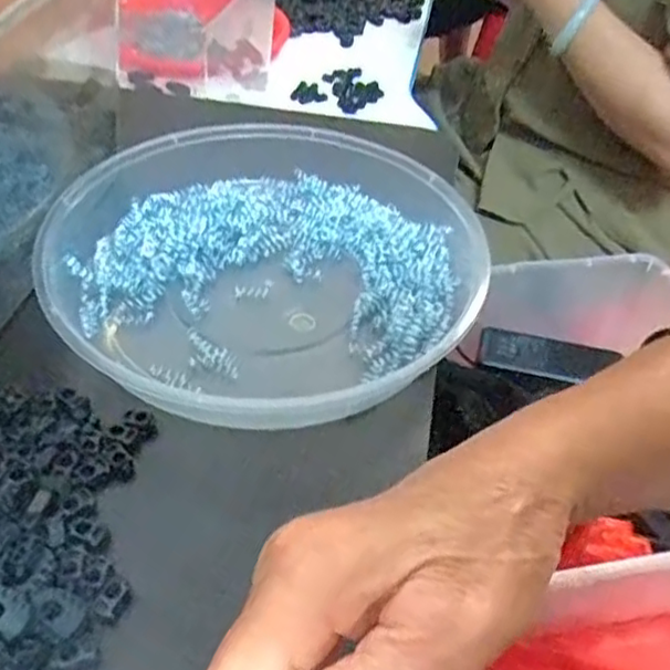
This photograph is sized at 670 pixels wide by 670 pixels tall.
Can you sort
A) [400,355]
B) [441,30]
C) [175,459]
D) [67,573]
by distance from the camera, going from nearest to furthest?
1. [67,573]
2. [175,459]
3. [400,355]
4. [441,30]

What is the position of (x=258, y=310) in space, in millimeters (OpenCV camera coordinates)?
(-42, -14, 387)

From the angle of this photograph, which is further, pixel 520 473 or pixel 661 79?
pixel 661 79

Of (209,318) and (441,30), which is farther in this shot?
(441,30)

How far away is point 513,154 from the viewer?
2.729 feet

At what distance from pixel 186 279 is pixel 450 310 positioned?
146 millimetres

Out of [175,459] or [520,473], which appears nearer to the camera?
[520,473]

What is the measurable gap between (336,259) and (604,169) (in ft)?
1.627

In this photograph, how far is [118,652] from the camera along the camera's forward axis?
0.260m

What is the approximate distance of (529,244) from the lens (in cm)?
80.1

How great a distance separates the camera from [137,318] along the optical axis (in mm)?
373

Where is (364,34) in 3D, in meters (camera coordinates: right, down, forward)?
(0.037, -0.382, 0.899)

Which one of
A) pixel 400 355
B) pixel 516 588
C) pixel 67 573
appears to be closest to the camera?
pixel 516 588

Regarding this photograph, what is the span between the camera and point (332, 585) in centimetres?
16.6

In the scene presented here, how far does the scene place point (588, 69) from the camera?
0.697 m

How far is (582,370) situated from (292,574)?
52.4cm

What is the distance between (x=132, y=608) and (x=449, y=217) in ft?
0.885

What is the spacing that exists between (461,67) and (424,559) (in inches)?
36.92

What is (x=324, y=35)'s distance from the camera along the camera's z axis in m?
0.898

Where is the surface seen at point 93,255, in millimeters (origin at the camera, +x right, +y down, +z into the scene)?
(-137, -45, 401)

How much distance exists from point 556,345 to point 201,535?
45.0cm

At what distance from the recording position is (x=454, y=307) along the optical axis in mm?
375

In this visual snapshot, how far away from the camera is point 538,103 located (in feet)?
2.575
